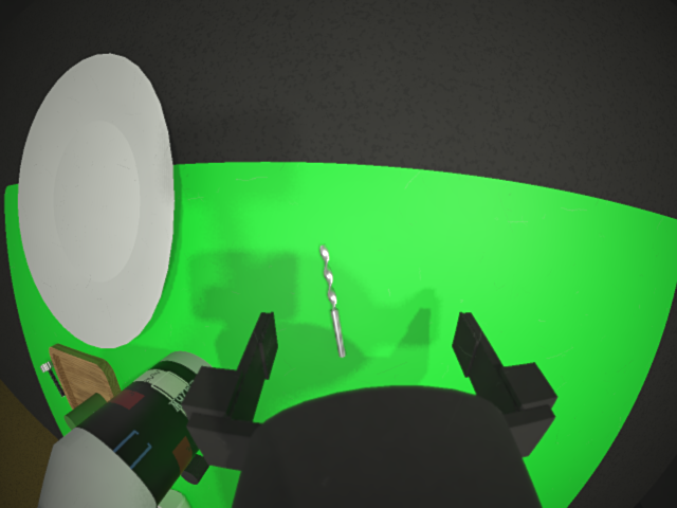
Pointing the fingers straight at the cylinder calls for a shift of 0.248 m left and 0.127 m down.
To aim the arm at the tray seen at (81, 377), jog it 0.275 m left and 0.120 m down.
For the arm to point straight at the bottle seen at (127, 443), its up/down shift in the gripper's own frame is 0.043 m down.
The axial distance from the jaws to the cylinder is 0.010 m.
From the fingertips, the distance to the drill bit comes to 0.036 m.
